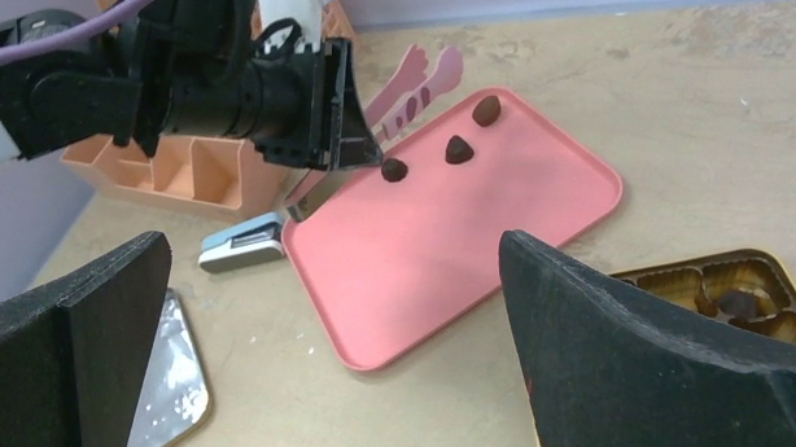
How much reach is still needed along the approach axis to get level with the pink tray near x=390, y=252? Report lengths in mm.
224 mm.
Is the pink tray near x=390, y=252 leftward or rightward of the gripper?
Right.
